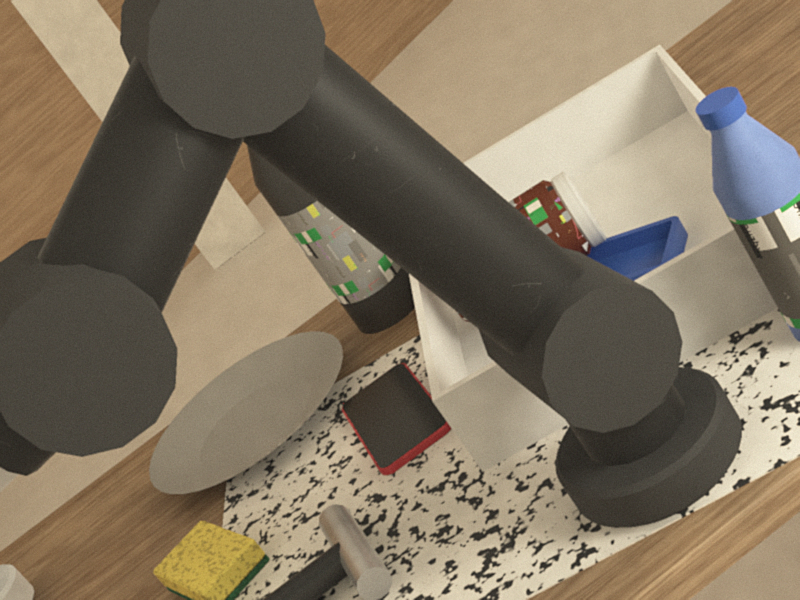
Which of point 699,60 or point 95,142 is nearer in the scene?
point 95,142

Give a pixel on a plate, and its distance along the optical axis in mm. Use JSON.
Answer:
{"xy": [245, 412], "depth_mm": 1385}

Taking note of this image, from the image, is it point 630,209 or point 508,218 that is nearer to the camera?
point 508,218

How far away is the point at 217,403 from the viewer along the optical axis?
55.99 inches

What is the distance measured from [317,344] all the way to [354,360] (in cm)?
5.0

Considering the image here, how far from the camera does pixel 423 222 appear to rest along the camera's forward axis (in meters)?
0.820

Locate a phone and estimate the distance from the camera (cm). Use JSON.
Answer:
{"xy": [395, 419], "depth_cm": 119.7}

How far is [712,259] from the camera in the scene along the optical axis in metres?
1.009

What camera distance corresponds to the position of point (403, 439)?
3.813 ft

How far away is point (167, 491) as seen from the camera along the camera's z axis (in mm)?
1298

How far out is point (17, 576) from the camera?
1.318m

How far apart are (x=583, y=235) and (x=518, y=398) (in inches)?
7.70

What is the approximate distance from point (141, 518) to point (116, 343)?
2.124 feet

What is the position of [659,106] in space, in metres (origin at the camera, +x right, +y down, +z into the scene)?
(0.254, -0.190, 1.371)

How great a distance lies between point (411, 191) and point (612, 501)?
0.831 feet

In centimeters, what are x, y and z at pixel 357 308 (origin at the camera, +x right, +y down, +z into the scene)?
(-4.1, 0.8, 136.4)

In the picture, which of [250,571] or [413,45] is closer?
[250,571]

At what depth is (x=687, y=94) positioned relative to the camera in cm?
127.4

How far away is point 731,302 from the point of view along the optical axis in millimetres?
1026
